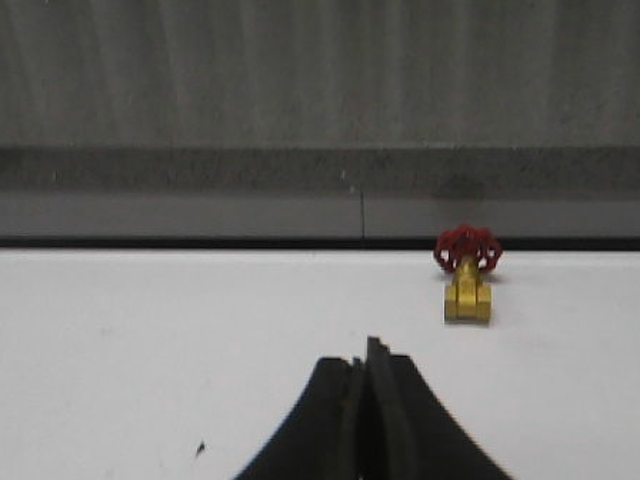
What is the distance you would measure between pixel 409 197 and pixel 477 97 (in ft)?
0.439

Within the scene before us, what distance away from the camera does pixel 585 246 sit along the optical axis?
58.5cm

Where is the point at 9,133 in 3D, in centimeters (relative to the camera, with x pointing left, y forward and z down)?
(26.9, 63.1, -9.2)

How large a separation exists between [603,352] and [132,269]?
0.386 metres

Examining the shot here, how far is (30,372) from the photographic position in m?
0.500

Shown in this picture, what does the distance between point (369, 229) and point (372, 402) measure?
49.3 centimetres

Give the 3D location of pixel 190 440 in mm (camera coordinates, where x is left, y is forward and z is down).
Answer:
(77, 428, 121)

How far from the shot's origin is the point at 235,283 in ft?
1.906

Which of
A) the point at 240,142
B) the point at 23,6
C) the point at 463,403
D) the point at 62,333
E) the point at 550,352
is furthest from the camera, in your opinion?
the point at 23,6

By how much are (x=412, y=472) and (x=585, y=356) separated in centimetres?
42.2

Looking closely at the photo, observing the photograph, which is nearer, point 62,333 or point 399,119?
point 62,333

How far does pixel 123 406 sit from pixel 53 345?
100 mm

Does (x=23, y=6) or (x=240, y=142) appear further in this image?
(x=23, y=6)

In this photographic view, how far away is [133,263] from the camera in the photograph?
623 mm

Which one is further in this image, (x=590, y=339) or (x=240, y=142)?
(x=240, y=142)

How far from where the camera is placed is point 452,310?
0.507 m

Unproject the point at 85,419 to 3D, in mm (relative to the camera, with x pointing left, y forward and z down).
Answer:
(147, 452, 113)

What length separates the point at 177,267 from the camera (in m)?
0.611

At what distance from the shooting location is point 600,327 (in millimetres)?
490

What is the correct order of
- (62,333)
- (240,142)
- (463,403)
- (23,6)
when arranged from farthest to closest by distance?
(23,6) > (240,142) > (62,333) > (463,403)

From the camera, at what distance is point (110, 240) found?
64.3 cm

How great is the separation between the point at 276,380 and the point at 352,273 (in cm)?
14.0

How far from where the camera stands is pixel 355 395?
0.354 feet
